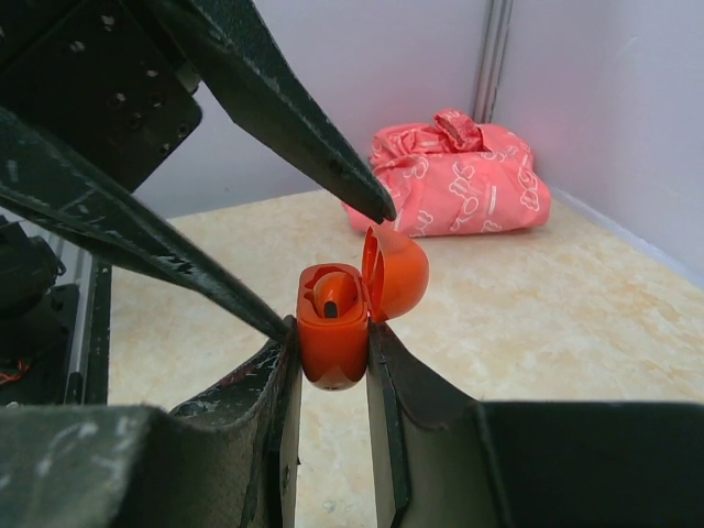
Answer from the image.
Hey, how wide's the lid? Give it in mm.
approximately 20 mm
Tell me which of the pink bag and the orange-red charging case sits nearer to the lens.
the orange-red charging case
depth of the lid
Give it in mm.
approximately 116 mm
